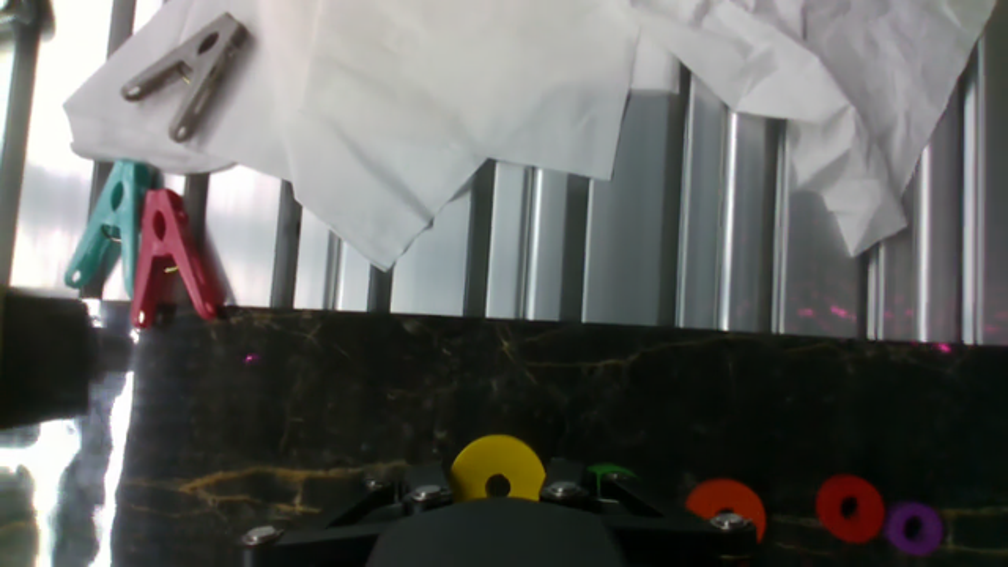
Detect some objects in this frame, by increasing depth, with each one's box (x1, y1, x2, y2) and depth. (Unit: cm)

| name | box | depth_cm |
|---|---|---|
| purple ring | [885, 502, 943, 556] | 27.5 |
| red ring | [816, 474, 885, 543] | 27.6 |
| orange ring | [685, 479, 767, 540] | 27.6 |
| red clothespin | [132, 189, 222, 328] | 28.3 |
| teal clothespin | [65, 161, 153, 296] | 28.8 |
| gray clothespin | [121, 14, 247, 143] | 29.2 |
| white paper napkin | [65, 0, 484, 268] | 29.4 |
| white paper napkin | [630, 0, 995, 255] | 29.5 |
| white paper napkin | [302, 0, 638, 180] | 29.7 |

